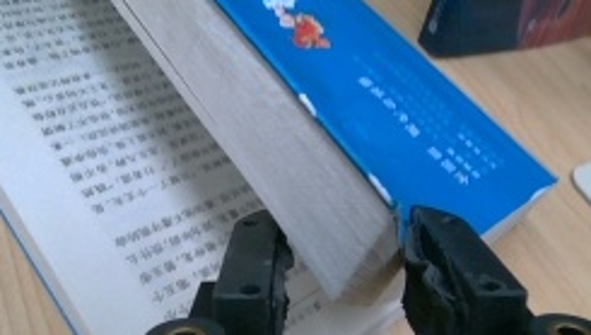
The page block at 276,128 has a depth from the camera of 12.0 centimeters.
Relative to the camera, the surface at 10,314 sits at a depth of 14.3 centimeters.
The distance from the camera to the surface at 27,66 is 19.7 centimeters.
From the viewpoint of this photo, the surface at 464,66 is 28.8 centimeters away.
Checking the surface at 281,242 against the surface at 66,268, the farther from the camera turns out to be the surface at 66,268.
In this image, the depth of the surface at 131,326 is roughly 14.4 centimeters.
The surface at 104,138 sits 18.5 centimeters from the camera.
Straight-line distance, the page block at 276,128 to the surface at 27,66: 12.4 centimeters.
